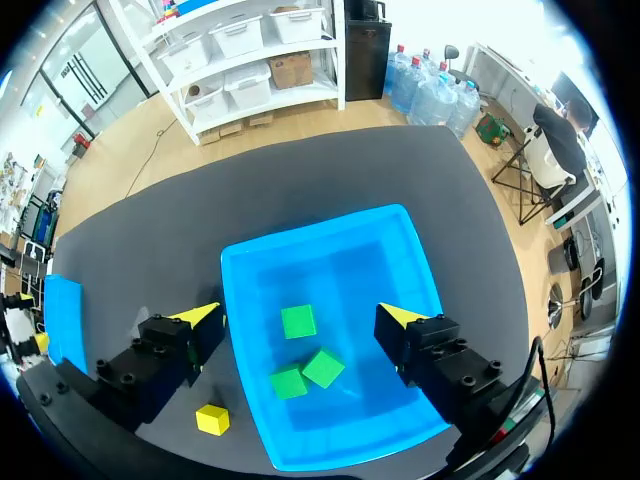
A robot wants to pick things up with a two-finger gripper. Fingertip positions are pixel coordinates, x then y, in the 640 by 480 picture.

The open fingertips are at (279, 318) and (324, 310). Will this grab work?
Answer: Yes

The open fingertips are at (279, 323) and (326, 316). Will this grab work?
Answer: Yes

